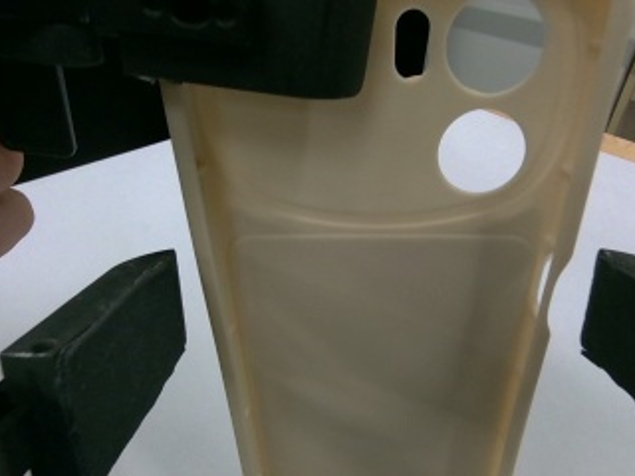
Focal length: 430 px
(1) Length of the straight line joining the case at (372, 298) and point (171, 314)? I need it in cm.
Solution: 4.3
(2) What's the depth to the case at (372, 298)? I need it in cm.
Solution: 9.1
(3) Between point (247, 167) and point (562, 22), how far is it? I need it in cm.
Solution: 6.3
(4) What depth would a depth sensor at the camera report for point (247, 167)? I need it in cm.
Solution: 9.2
